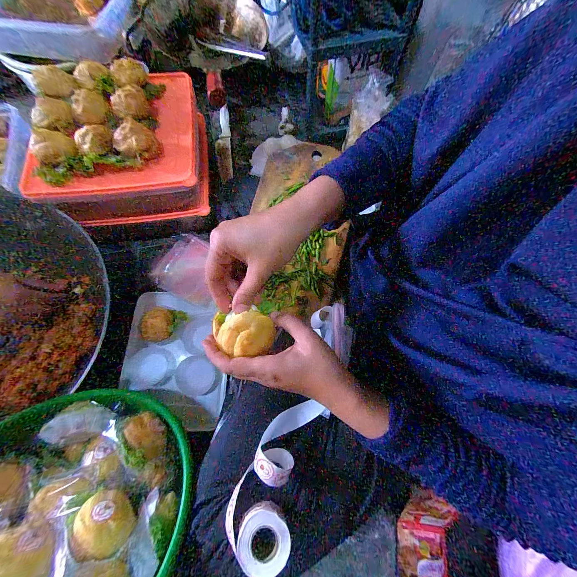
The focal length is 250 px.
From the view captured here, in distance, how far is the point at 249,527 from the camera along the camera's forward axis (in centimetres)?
26.2

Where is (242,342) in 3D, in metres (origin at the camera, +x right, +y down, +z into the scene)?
(-0.045, 0.053, 0.249)

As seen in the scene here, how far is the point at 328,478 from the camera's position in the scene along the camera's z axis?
30.2 centimetres

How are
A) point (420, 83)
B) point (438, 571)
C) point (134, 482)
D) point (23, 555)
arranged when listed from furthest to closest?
1. point (420, 83)
2. point (438, 571)
3. point (134, 482)
4. point (23, 555)

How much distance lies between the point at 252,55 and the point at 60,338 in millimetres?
721

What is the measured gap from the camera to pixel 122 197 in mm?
454

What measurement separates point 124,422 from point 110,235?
362 mm

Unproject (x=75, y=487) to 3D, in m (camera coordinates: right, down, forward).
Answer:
(-0.263, 0.246, 0.313)

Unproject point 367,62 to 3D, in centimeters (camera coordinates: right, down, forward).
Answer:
(16.2, -46.1, 51.6)

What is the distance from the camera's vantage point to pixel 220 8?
661 mm

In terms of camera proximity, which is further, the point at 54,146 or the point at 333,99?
the point at 333,99

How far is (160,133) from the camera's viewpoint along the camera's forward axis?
1.540 feet

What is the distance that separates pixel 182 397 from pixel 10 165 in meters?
0.678

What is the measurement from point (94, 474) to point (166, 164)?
486 millimetres

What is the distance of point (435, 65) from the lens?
47.7cm

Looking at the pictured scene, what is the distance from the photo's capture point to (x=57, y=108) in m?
0.442

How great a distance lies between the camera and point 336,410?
24.9 cm

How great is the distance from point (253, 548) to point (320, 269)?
350mm

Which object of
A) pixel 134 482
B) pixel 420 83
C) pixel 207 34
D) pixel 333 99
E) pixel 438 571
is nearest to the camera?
pixel 134 482

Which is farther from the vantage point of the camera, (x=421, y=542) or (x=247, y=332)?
(x=421, y=542)

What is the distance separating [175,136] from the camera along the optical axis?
480 mm

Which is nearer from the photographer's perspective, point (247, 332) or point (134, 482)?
point (247, 332)

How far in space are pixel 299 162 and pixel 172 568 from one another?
1.848ft
